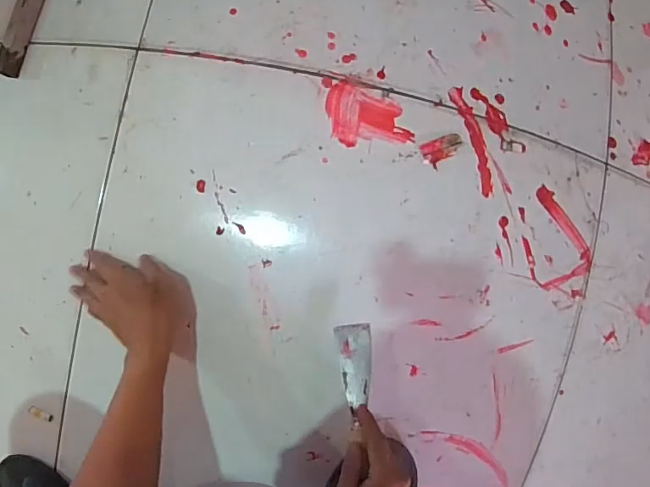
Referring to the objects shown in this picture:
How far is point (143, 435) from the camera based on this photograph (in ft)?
1.361

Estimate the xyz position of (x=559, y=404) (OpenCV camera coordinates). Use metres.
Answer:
(0.311, 0.189, 0.598)

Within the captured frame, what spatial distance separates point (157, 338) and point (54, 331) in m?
0.210

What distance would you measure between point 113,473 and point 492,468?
1.512 feet

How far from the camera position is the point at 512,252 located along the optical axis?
59.7 centimetres

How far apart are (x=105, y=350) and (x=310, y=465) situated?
291 millimetres

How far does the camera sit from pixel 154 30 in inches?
23.56

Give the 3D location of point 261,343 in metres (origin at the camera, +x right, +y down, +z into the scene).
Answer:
(-0.072, 0.115, 0.589)

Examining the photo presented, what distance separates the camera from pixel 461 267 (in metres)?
0.595

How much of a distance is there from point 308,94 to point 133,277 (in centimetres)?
29.0

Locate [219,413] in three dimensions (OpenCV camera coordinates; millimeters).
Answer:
(-121, 202, 586)

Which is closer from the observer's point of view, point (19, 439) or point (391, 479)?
point (391, 479)

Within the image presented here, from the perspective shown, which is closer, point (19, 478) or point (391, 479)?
point (391, 479)

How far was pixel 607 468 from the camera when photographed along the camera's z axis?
0.604 metres

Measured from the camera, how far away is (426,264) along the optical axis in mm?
593

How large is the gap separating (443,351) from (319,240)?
19.3 centimetres

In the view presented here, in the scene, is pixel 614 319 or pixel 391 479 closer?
pixel 391 479

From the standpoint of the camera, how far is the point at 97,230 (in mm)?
589

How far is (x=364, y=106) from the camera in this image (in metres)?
0.595

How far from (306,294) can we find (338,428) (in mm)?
161

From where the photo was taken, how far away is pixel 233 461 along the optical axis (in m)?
0.583
